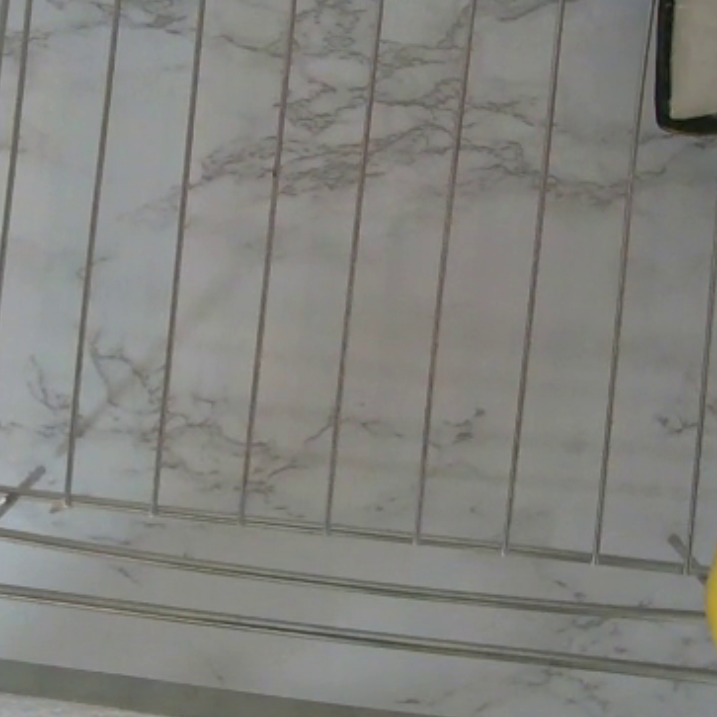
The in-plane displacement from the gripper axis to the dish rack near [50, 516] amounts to 10 cm to the left and 14 cm down.
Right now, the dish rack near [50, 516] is 23 cm from the gripper tips.
